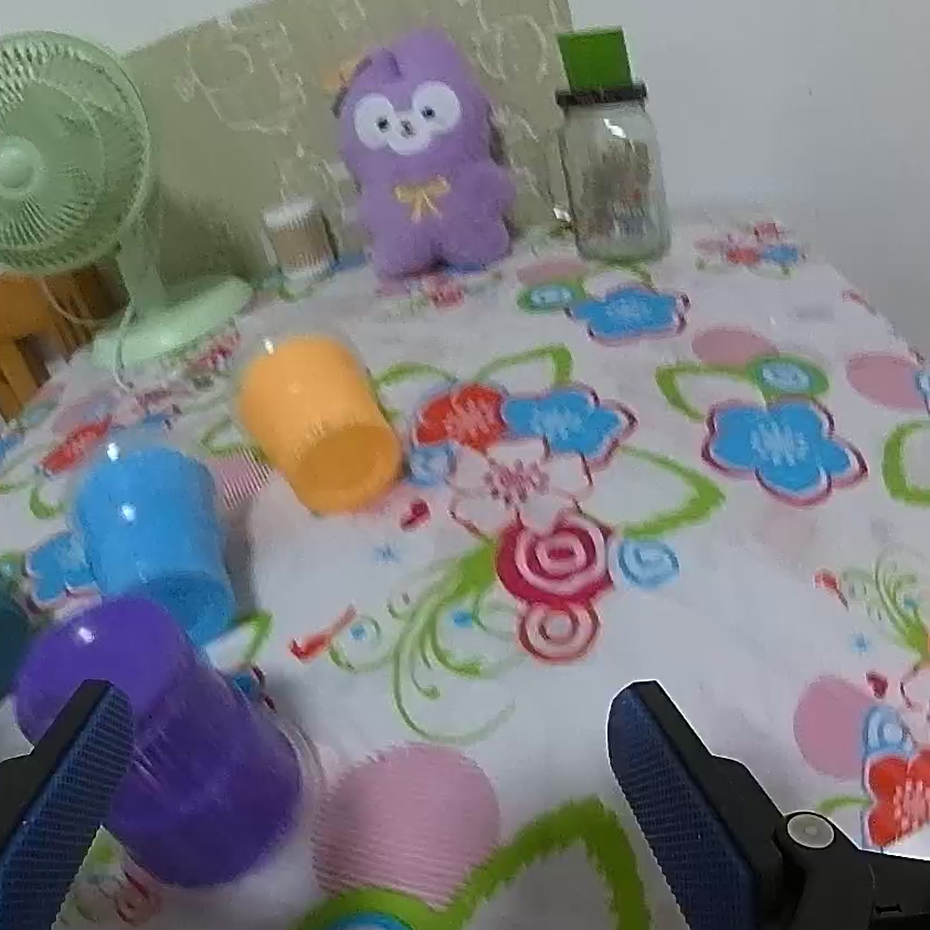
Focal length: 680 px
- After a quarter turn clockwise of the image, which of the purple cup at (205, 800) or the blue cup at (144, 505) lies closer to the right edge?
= the blue cup
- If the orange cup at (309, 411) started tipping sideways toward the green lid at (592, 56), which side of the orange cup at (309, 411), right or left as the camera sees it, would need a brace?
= right
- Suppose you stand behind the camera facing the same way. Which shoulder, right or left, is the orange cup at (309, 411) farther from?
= right
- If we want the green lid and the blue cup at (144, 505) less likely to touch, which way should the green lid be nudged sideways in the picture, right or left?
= right
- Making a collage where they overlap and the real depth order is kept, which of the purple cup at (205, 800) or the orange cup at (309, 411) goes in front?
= the purple cup
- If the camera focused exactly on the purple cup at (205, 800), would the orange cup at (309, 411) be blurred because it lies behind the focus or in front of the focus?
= behind the focus
